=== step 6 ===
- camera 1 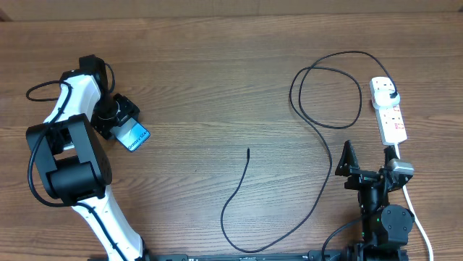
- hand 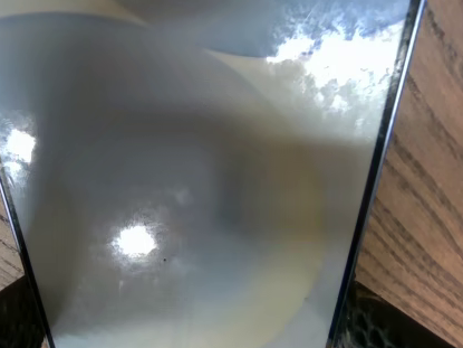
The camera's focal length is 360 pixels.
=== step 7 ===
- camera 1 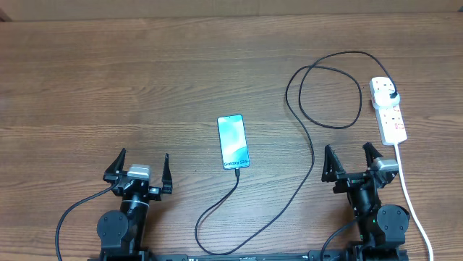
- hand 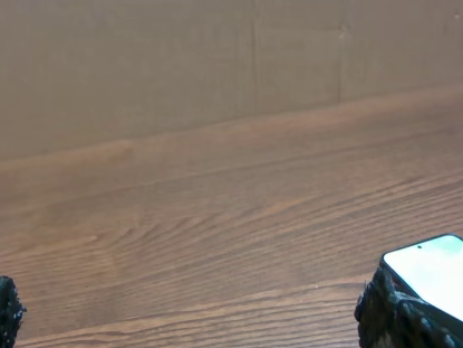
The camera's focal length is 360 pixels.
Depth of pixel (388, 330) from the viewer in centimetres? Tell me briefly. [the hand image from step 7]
Estimated at 9.1 centimeters.
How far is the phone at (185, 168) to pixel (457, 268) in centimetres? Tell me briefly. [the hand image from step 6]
Around 7.8 centimeters, point to point.
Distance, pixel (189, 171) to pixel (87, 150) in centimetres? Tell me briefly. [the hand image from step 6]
The distance is about 2.0 centimeters.
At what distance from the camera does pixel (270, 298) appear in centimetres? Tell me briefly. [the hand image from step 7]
Around 30.2 centimeters.
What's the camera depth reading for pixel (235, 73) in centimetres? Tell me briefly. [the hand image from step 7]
About 59.2 centimeters.
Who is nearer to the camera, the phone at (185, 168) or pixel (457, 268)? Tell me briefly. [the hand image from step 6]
the phone at (185, 168)
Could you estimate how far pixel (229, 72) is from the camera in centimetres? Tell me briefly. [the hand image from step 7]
58.9 centimeters or so.
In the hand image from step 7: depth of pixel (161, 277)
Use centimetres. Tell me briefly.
32.9 centimeters.
